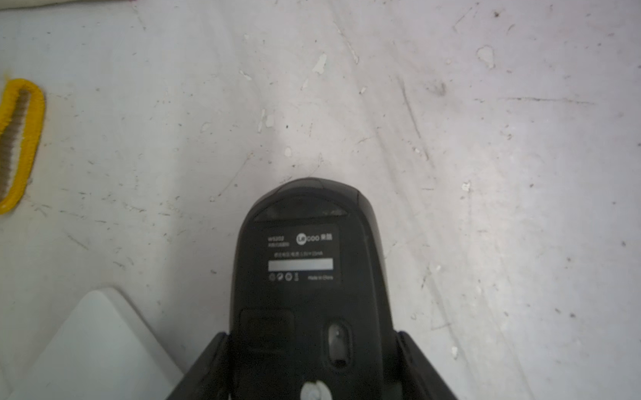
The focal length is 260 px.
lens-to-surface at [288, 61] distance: 13.1 cm
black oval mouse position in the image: [307, 269]
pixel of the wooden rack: not visible
